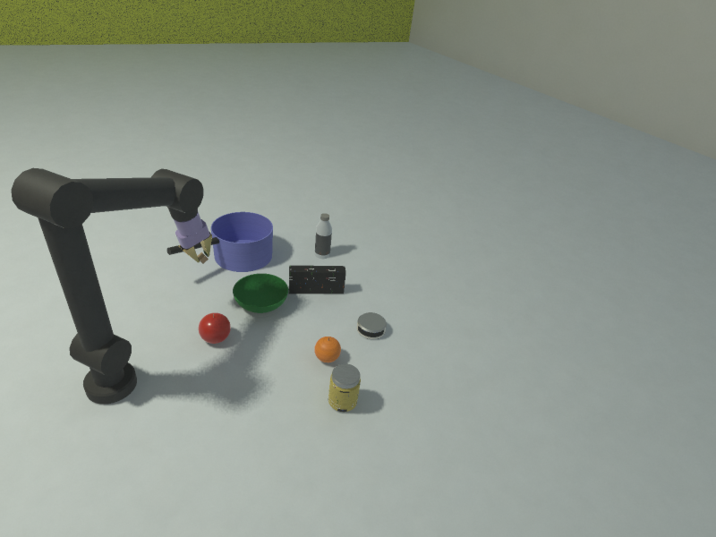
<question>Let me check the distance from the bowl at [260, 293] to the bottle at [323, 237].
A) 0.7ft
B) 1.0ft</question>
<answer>B</answer>
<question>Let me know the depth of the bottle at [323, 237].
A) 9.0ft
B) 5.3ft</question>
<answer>B</answer>
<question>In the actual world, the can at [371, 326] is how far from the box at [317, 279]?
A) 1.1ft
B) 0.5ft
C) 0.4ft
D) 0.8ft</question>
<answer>D</answer>
